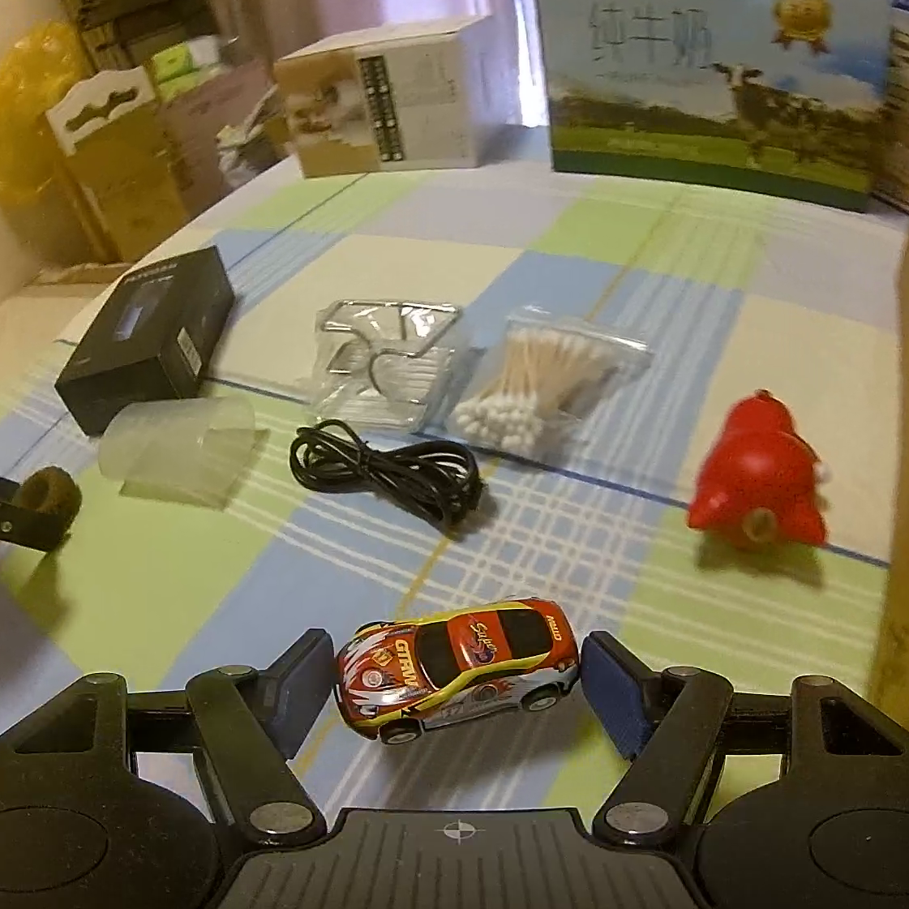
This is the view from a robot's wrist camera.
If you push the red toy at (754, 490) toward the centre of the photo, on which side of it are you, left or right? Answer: right
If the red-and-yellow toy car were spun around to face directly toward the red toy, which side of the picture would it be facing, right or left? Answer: right
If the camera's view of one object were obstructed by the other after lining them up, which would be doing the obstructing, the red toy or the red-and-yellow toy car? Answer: the red-and-yellow toy car
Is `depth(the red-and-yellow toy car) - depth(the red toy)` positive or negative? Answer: negative
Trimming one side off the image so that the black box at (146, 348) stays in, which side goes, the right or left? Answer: right
